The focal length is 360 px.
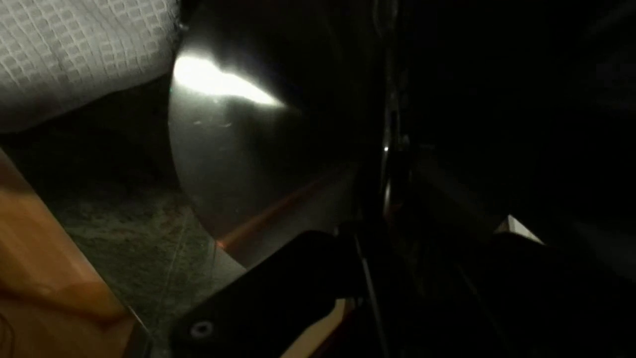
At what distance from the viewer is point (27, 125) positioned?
43.6 cm

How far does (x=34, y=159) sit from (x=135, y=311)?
0.264m

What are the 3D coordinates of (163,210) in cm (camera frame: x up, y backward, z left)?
(-4.3, -51.3, 22.1)

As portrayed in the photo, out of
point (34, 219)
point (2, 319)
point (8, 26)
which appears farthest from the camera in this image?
point (2, 319)

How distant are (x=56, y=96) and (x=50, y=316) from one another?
1.587m

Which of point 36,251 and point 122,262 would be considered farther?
point 36,251

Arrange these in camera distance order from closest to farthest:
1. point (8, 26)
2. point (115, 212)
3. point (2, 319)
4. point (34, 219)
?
point (8, 26) → point (115, 212) → point (34, 219) → point (2, 319)

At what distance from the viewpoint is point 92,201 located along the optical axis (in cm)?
49.0

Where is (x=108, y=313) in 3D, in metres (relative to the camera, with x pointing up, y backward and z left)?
(-0.596, -1.628, 0.945)

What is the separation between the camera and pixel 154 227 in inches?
20.46

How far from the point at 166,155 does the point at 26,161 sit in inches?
6.50

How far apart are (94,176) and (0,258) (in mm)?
1387

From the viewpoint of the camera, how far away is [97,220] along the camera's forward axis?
0.500 m

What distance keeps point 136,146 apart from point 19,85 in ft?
0.445

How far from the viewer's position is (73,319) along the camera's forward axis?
160.4 cm

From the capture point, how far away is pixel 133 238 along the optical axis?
0.520 meters

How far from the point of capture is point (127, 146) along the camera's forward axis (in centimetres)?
47.1

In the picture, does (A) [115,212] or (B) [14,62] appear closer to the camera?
(B) [14,62]

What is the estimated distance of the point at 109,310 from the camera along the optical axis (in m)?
1.621

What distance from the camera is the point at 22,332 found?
157.8 cm

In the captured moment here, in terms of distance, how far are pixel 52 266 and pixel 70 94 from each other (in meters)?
1.398

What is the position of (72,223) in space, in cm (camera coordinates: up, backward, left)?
(-5.9, -49.6, 33.7)

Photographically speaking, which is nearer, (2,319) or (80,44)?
(80,44)
